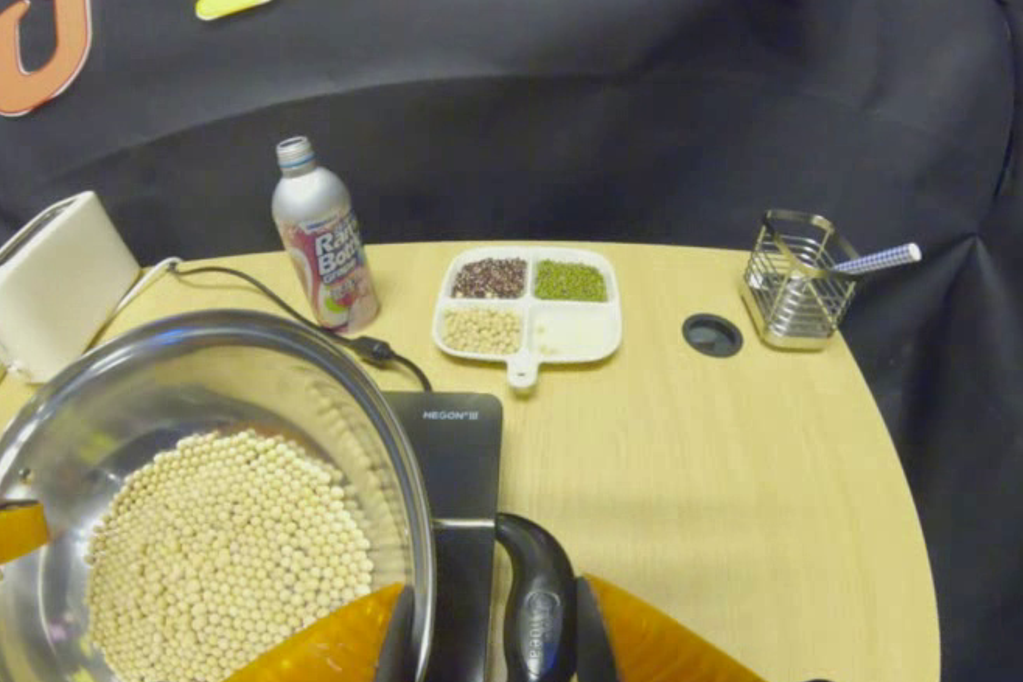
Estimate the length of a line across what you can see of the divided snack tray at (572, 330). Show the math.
Physical size ~ 16.1 cm
Edge pixels: (434, 317), (621, 317)
Size in the image = 621 - 434 = 187 px
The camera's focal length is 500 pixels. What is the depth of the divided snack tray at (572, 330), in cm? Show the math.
Distance = focal length * physical size / size in the image = 500 * 16.1 / 187 = 43.0 cm
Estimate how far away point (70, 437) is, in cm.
21.3
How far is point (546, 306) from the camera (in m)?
0.425
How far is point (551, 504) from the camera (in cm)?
31.3
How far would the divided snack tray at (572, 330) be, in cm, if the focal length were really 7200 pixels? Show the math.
Distance = focal length * physical size / size in the image = 7200 * 16.1 / 187 = 619.9 cm
